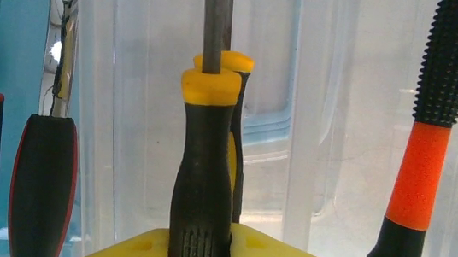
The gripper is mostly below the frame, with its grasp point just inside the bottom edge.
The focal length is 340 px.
Operator: The black-yellow handle at <199, 195>: nearer than 1 cm to the end effector's fingertips? Reply YES or NO.
Robot: NO
